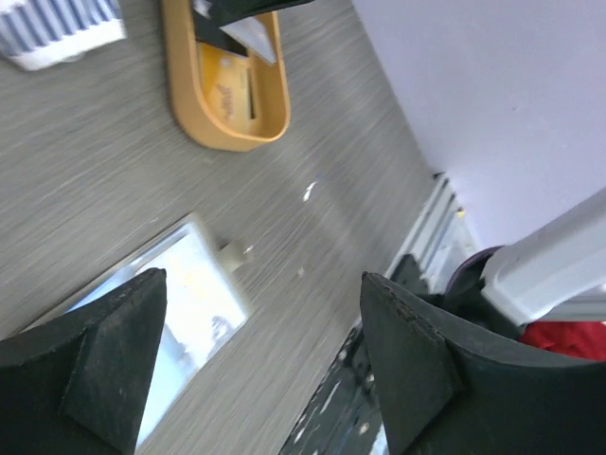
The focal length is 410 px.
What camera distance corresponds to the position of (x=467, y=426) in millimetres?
73

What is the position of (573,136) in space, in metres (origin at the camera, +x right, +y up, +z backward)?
(0.366, 0.124, -0.585)

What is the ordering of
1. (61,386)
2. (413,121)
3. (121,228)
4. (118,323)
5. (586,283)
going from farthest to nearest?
(413,121)
(586,283)
(121,228)
(118,323)
(61,386)

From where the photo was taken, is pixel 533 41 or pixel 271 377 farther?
pixel 533 41

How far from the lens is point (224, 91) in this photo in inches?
14.50

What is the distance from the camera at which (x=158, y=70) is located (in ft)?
1.090

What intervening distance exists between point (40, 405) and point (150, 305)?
2.48 inches

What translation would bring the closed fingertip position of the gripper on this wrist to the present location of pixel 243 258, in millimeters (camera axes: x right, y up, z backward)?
(-37, -8, -206)

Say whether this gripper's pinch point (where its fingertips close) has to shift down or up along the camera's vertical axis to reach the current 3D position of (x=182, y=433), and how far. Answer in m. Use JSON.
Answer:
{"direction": "down", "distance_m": 0.133}

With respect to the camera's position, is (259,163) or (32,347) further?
(259,163)

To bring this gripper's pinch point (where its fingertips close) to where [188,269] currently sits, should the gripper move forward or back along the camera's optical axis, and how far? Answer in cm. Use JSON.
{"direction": "forward", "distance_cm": 15.6}

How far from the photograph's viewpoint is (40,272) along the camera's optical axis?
242 mm

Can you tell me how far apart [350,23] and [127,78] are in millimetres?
380

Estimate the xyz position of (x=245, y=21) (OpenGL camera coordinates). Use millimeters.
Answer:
(-49, 174, -343)

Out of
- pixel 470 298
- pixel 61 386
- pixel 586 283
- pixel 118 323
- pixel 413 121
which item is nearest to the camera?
pixel 61 386

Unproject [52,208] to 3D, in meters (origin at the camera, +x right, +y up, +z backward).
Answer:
(-0.164, 0.013, -0.254)

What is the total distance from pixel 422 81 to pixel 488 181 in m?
0.193

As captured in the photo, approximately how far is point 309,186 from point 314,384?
0.670 feet

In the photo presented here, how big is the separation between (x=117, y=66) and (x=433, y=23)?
0.446m

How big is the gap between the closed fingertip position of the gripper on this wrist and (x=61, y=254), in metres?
0.177

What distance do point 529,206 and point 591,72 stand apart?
0.697 ft

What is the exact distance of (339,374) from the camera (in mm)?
431

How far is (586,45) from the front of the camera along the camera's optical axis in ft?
1.697

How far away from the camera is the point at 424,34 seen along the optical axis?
1.930ft

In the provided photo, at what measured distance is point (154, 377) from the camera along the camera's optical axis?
0.870ft

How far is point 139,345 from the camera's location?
0.376ft

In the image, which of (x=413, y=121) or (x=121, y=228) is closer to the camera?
(x=121, y=228)
